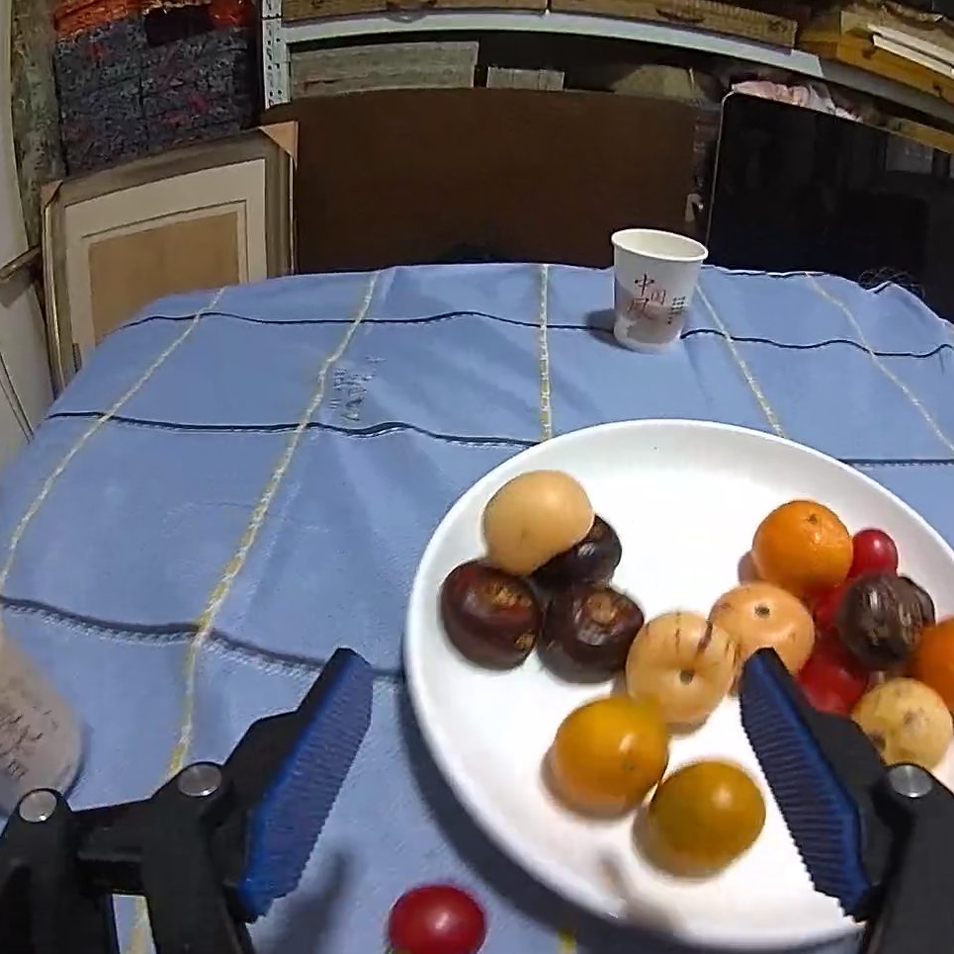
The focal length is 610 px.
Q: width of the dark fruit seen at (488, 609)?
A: Just about 3.9 cm.
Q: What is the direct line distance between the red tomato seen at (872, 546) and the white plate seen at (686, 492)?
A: About 9.9 cm.
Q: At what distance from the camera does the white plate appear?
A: It's about 30.9 cm away.
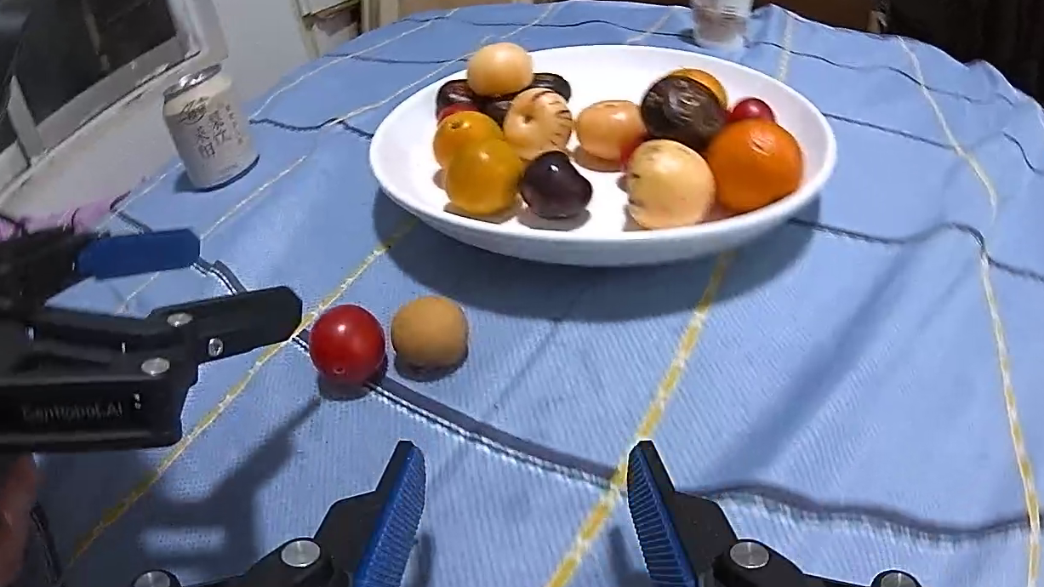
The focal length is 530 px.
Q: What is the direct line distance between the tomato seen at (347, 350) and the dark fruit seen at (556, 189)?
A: About 11.2 cm.
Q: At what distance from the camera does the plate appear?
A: It's about 18.9 cm away.
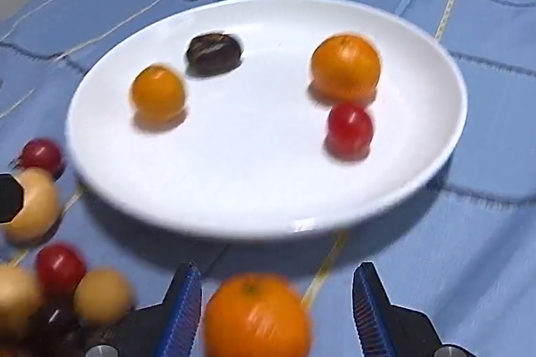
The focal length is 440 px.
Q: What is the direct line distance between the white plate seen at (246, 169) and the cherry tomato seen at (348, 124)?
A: About 6.4 cm.
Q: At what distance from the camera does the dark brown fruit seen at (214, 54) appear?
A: It's about 31.4 cm away.
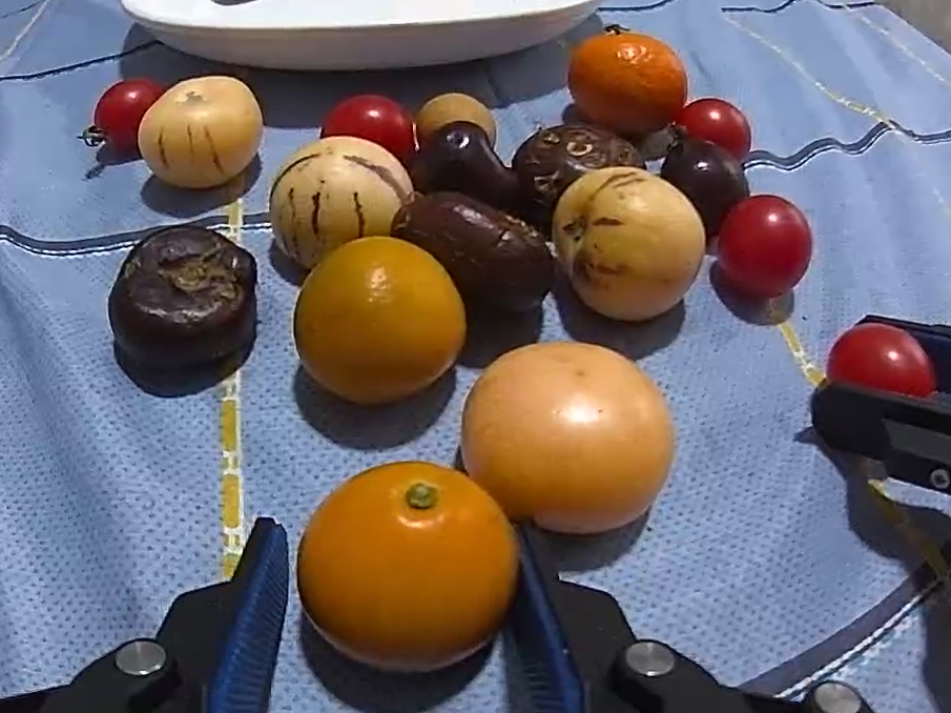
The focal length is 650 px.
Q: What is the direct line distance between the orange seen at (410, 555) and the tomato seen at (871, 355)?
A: About 12.1 cm.
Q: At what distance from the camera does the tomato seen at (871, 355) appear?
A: It's about 12.5 cm away.
